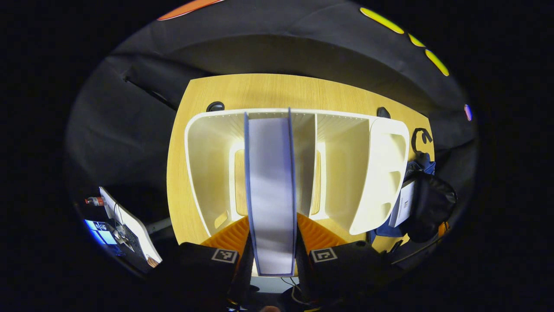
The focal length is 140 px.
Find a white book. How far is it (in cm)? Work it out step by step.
Location: (268, 131)
Endpoints: (246, 195), (294, 193)
Size in pixels = sqrt((294 - 246)^2 + (195 - 193)^2) = 48 px
True size: about 3.9 cm
Depth = focal length * true size / size in pixels = 140 * 3.9 / 48 = 11.4 cm
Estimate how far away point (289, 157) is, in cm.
11.3
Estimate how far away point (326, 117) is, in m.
0.162
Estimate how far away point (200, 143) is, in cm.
18.3
